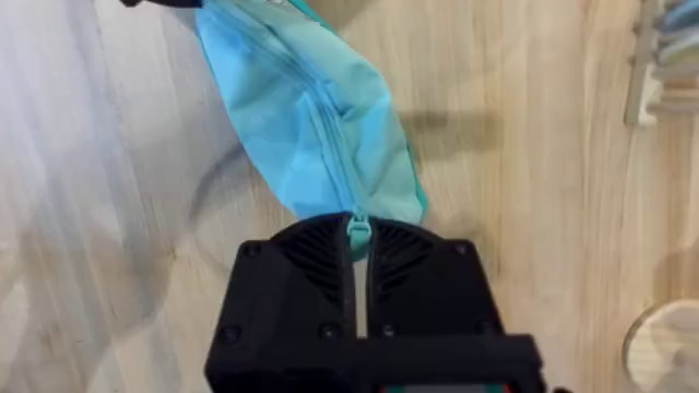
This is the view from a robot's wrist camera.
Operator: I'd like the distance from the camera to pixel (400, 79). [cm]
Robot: roughly 31.3 centimetres
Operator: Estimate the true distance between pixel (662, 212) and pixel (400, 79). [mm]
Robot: roughly 254 millimetres
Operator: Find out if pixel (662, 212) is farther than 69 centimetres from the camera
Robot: no
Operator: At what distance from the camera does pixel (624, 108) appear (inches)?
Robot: roughly 12.8 inches
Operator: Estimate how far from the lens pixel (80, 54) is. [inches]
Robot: roughly 11.9 inches
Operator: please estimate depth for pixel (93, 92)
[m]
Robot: roughly 0.307 metres
